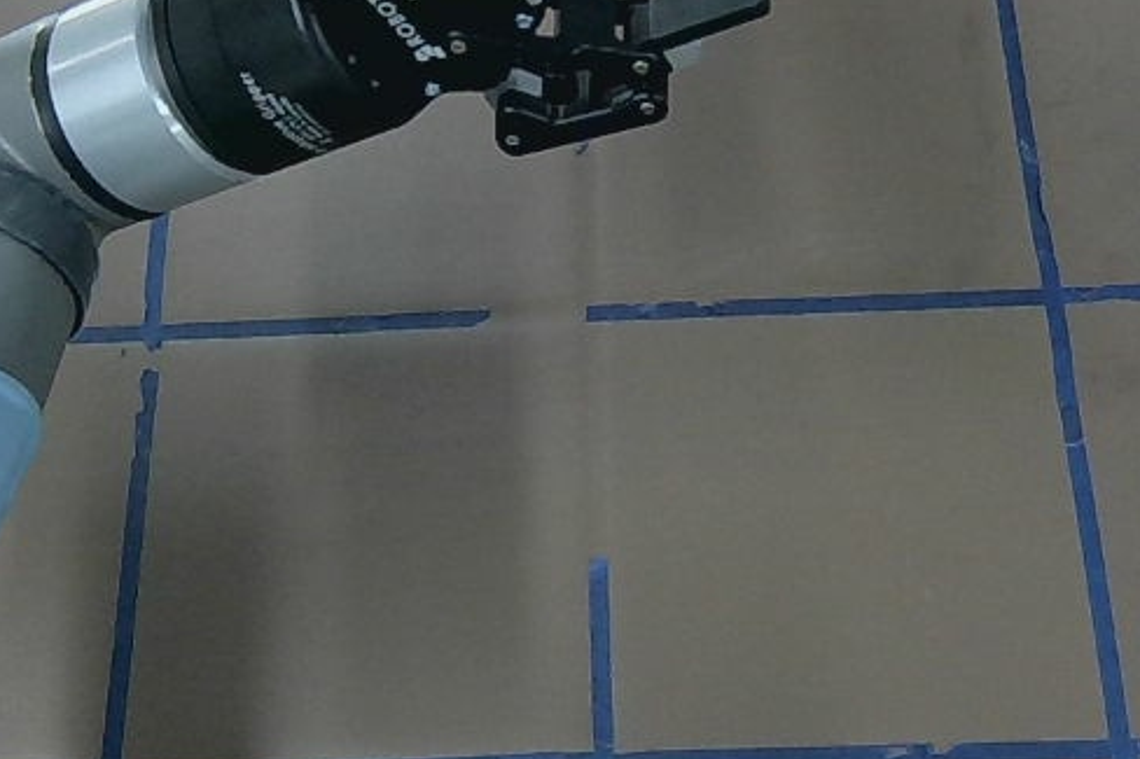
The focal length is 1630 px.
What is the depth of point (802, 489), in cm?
83.5
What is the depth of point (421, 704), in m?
0.80
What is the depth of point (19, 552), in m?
0.84
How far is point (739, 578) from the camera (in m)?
0.82
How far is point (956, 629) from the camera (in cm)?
80.5
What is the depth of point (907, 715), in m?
0.79
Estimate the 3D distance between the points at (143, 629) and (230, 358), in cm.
15.3
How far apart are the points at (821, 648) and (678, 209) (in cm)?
25.4
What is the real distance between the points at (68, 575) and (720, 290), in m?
0.37
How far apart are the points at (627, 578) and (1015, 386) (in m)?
0.23
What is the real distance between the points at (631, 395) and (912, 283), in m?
0.16
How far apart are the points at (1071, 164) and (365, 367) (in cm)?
40.4
